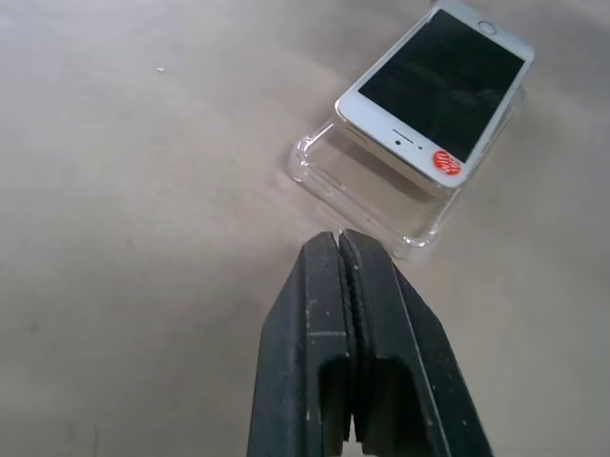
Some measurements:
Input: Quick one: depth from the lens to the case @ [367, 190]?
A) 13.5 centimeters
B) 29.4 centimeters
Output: A
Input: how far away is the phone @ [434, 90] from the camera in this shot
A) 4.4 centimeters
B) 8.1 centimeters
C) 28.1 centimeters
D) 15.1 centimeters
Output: D
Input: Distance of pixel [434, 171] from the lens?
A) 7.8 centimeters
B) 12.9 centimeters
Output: B
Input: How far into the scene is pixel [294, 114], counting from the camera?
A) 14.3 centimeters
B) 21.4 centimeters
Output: A
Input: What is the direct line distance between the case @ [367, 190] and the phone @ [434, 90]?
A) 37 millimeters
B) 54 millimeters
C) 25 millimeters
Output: B
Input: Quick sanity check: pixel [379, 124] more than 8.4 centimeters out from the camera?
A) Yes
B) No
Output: A
